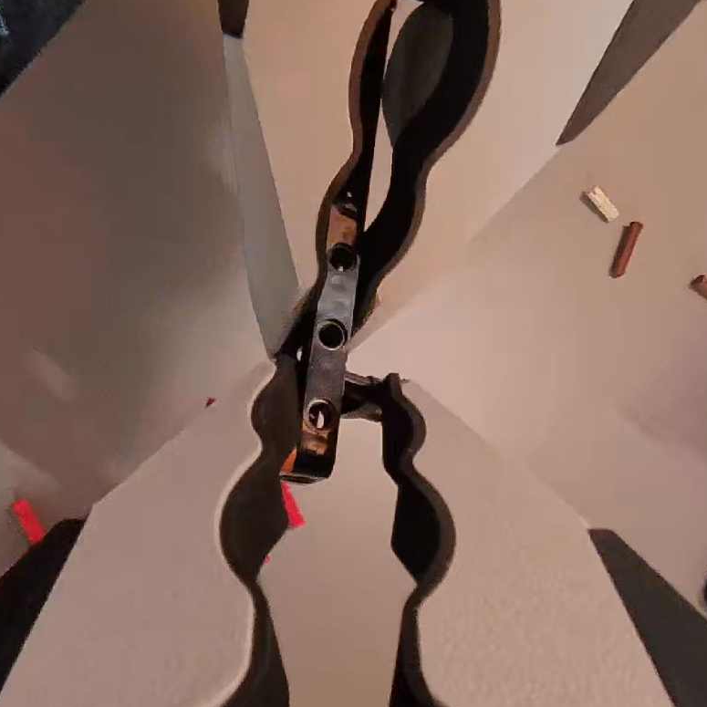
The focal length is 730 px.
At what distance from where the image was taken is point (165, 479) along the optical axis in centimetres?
9.9

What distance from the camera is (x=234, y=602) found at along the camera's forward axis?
0.078 m

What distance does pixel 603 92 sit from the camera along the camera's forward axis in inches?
5.51

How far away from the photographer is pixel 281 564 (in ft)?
0.753

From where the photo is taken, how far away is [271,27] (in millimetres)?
122

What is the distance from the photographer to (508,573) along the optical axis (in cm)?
8.3

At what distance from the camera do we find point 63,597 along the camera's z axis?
78 mm

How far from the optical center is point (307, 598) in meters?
0.230

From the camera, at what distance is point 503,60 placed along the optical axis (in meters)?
0.133
